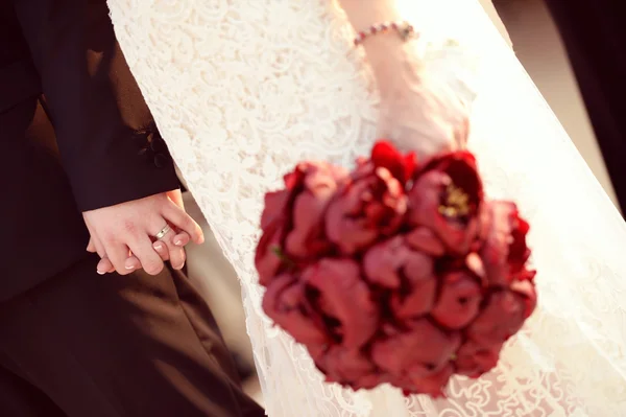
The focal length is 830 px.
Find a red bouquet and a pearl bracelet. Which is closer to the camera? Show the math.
Red bouquet: at (395, 270), depth ≈ 66.9 cm
Pearl bracelet: at (386, 27), depth ≈ 80.2 cm
Compare the depths: 66.9 < 80.2
Answer: red bouquet
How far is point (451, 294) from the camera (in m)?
0.67
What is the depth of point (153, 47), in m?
0.93
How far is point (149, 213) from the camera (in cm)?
108.8
